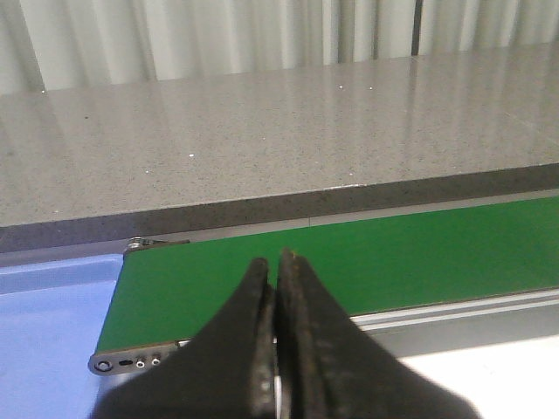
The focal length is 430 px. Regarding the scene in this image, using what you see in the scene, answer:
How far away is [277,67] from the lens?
1.16 meters

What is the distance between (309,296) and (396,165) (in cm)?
54.0

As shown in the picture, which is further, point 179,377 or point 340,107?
point 340,107

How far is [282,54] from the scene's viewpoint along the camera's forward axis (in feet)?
3.72

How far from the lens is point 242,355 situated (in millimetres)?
70

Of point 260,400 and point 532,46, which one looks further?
point 532,46

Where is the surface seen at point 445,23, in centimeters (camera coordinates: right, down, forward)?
(44.0, -44.6, 115.2)

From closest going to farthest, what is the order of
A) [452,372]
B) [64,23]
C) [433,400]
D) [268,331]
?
1. [433,400]
2. [268,331]
3. [452,372]
4. [64,23]

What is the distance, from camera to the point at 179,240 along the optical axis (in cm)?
58.1

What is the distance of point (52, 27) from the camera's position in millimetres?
1030

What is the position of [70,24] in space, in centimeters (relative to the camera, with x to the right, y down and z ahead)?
(-50.9, -40.3, 104.8)

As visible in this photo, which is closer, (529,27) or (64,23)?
(64,23)

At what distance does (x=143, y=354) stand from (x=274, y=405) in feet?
1.19

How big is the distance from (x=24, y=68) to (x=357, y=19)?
0.86 m

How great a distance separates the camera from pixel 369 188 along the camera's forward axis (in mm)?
568

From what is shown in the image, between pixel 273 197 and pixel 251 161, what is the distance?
11.1cm

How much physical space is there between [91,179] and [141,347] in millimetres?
334

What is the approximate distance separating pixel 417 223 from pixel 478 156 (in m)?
0.17

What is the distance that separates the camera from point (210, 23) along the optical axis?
109.7 centimetres

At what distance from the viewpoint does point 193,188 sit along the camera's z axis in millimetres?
594

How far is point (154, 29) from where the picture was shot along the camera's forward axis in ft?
3.54

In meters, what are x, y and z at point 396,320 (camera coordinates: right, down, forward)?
(0.111, 0.125, 0.413)

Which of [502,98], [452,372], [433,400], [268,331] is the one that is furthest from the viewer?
[502,98]
